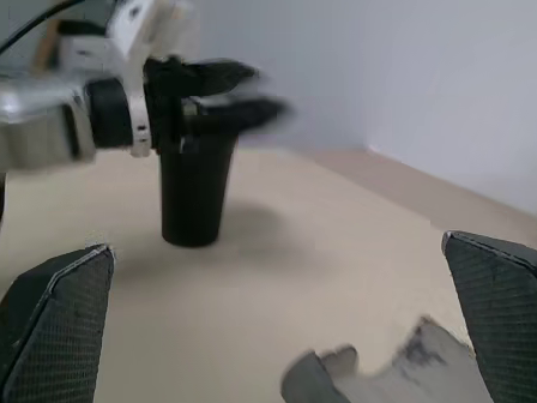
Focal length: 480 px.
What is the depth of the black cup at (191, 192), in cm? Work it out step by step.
Actual size ≈ 6.0 cm
Endpoints: (161, 192), (224, 192)
Size in the image = 224 − 161 = 63 px
Distance from the camera = focal length × actual size / size in the image = 480 × 6.0 / 63 = 45.7 cm
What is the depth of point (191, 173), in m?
0.420
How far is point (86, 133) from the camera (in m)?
0.328
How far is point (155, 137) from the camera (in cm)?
34.9
